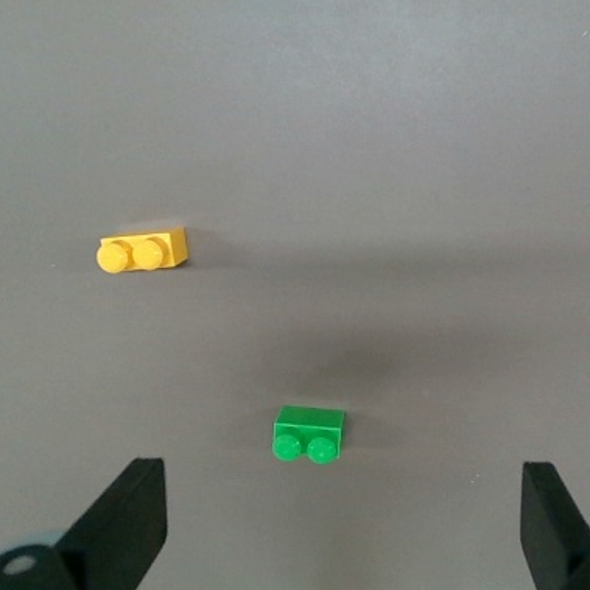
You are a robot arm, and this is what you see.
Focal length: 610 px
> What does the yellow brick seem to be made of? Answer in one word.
Plastic
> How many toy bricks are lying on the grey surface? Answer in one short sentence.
There are two toy bricks on the surface.
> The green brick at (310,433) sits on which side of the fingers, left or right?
I'm going with left.
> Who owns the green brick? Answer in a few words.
Can't tell from the photo.
